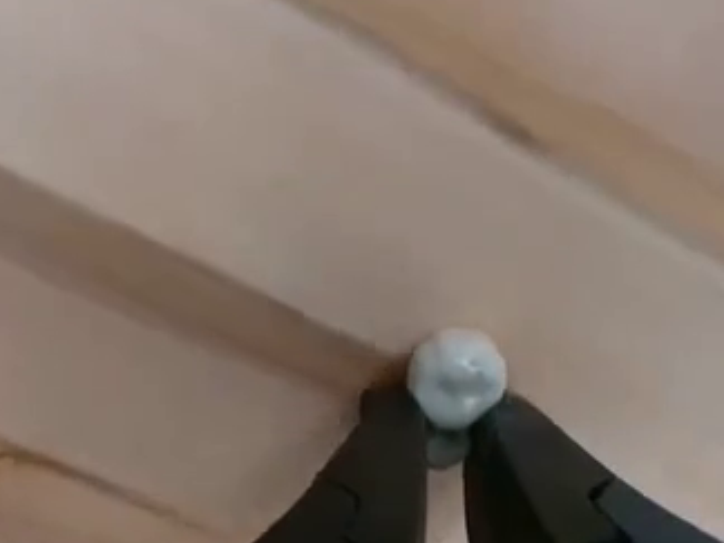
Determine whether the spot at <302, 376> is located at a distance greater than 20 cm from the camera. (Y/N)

N.

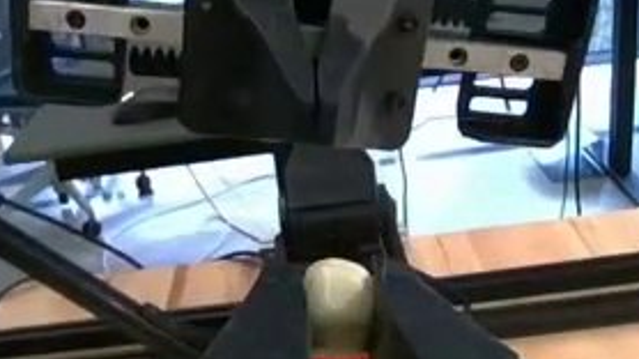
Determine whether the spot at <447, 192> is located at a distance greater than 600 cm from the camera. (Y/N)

N.

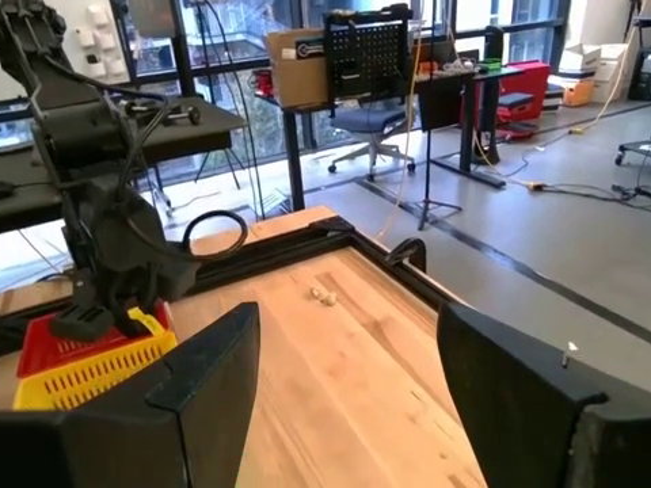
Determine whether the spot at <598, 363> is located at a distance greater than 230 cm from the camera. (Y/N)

N.

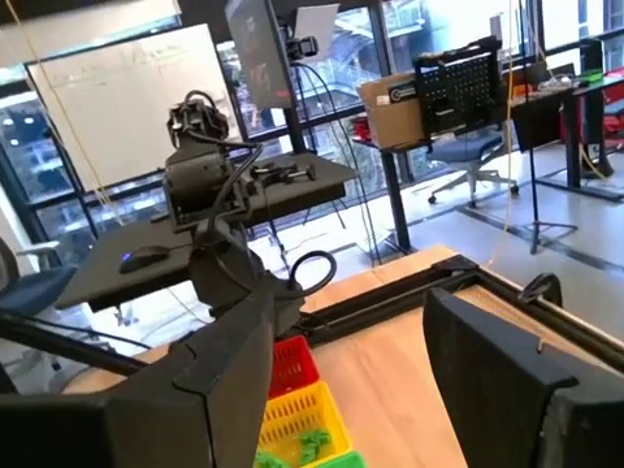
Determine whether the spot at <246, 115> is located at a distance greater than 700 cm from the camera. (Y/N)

N.

